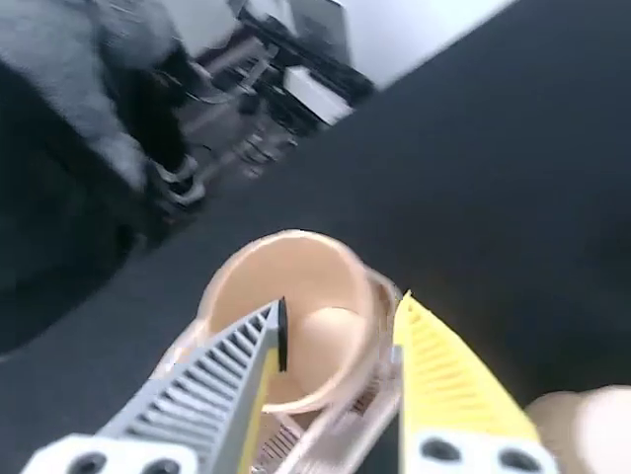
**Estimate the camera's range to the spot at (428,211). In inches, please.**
15.6 inches

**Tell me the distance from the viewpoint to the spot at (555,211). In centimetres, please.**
37.2 centimetres

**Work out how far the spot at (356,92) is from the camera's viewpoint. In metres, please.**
1.073 metres

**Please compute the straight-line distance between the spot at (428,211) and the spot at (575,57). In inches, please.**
8.7 inches

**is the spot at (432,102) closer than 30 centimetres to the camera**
no

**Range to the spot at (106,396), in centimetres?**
37.9 centimetres

